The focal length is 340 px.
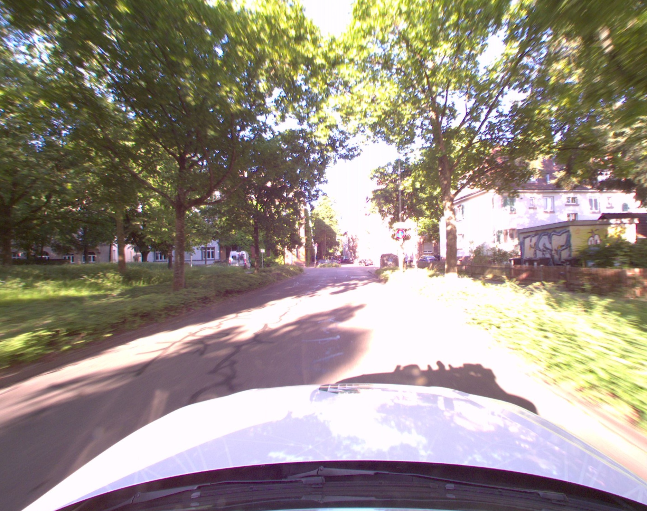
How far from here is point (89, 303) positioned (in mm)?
8091

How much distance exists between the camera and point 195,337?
7245 mm

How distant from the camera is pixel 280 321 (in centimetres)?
854

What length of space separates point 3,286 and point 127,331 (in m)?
7.97

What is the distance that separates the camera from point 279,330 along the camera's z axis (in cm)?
753

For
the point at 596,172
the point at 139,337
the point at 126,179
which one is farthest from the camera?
the point at 596,172

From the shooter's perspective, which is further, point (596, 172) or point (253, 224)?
point (253, 224)

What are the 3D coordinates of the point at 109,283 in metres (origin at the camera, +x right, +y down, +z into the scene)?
(-9.63, 1.24, 15.74)

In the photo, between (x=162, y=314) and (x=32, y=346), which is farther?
(x=162, y=314)

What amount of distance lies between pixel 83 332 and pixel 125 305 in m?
1.33

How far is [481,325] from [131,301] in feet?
27.2

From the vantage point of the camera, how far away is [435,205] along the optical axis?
72.1 feet

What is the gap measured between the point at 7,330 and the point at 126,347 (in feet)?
5.59

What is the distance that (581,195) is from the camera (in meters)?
28.2

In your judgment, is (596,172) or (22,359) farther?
(596,172)

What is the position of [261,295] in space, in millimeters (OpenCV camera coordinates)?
(-2783, 1802, 15387)

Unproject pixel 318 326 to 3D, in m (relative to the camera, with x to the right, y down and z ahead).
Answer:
(-0.11, 1.59, 7.61)

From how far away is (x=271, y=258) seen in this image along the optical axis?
5723 centimetres

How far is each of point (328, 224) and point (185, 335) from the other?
72.0 m

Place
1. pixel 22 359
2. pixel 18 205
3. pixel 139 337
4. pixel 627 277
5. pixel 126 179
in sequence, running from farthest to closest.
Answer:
pixel 18 205
pixel 126 179
pixel 627 277
pixel 139 337
pixel 22 359

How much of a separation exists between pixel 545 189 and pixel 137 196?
30.0 m

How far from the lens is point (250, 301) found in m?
13.6

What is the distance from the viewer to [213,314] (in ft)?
34.0
